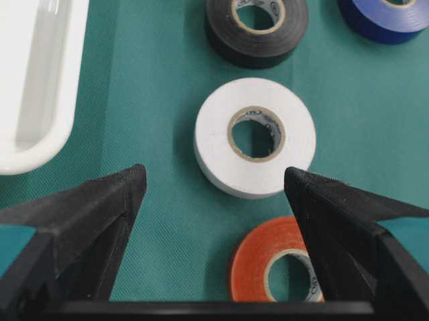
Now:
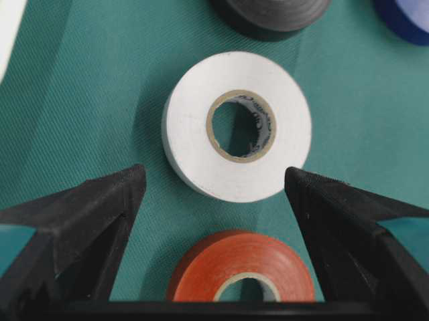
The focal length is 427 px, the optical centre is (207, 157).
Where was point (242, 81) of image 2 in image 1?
[249, 100]
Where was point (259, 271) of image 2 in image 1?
[298, 246]
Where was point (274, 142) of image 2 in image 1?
[285, 141]
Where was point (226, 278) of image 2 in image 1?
[270, 256]
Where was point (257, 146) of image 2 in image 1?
[274, 149]
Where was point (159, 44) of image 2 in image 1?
[180, 88]
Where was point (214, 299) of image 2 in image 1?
[264, 275]
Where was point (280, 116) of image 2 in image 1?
[286, 120]
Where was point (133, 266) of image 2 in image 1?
[193, 263]
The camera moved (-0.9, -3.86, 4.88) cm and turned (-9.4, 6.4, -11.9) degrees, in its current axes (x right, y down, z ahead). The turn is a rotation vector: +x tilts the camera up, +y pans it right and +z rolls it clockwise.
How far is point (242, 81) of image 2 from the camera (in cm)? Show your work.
Same point in image 1: (249, 100)
Lens distortion: small
With the camera's turn undone = (249, 100) rotated by (9.4, -6.4, 11.9) degrees = (221, 33)
Parallax in y = 33 - 81 = -48 px
Pixels from centre = 33 - 157 = -124 px
Depth = (focal length * move down - pixels from centre * move ahead) / parallax = (427 * (-3.86) - (-124) * 4.88) / (-48) = (-1648.22 - (-605.12)) / (-48) = -1043.1 / (-48) = 21.7 cm
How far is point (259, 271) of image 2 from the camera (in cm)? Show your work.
Same point in image 1: (298, 246)
Lens distortion: small
With the camera's turn undone = (298, 246) rotated by (9.4, -6.4, 11.9) degrees = (236, 186)
Parallax in y = 186 - 271 = -85 px
Pixels from centre = 186 - 157 = 29 px
Depth = (focal length * move down - pixels from centre * move ahead) / parallax = (427 * (-3.86) - 29 * 4.88) / (-85) = (-1648.22 - 141.52) / (-85) = -1789.74 / (-85) = 21.1 cm
